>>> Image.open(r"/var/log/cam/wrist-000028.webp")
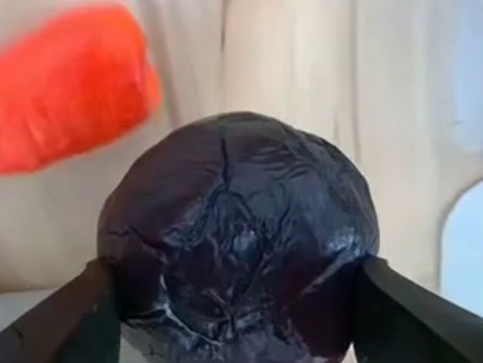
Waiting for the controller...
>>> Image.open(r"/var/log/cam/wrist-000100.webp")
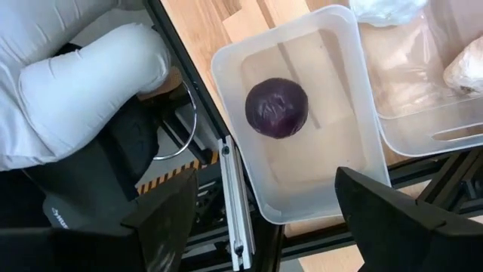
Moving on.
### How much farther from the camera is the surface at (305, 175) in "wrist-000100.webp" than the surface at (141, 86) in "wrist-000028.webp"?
17.1 cm

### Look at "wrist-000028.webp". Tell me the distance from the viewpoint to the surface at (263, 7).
17.3 cm

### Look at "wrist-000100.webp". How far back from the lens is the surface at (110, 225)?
5.8 cm

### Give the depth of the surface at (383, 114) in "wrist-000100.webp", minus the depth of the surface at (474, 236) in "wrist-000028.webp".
3.6 cm

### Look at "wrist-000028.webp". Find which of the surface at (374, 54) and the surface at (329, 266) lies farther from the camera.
the surface at (374, 54)

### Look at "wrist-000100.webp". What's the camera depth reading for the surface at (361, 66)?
20.5 cm

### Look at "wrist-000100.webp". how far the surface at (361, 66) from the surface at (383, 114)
8.3 cm

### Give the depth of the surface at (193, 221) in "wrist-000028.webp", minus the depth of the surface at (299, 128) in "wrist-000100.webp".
-16.1 cm

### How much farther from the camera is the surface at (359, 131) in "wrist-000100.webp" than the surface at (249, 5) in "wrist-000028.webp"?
9.9 cm

